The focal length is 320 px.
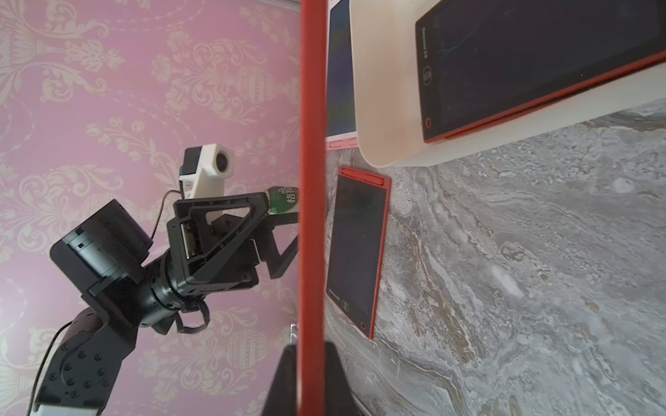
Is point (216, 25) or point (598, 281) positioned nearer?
point (598, 281)

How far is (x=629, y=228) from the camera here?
0.234 meters

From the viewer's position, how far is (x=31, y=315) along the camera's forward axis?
1.826ft

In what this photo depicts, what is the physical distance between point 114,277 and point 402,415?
1.220 ft

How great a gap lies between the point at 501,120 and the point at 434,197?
0.355ft

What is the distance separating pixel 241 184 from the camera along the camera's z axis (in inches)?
27.77

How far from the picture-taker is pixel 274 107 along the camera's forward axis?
0.727 meters

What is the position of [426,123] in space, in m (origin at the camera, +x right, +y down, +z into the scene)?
(0.106, -0.092, 0.373)

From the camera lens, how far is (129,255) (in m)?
0.294

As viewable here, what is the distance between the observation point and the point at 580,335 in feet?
0.859

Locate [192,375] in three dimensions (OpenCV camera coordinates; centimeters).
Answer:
(-30.2, 32.9, 68.4)

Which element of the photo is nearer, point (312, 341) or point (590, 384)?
point (312, 341)

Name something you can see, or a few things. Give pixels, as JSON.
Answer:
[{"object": "tablet", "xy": [313, 97]}]

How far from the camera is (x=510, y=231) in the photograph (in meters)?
0.305

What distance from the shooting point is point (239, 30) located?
2.218ft

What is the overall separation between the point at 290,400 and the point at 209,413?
78.3 cm

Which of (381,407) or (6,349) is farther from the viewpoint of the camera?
(6,349)

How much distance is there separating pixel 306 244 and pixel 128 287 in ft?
1.054
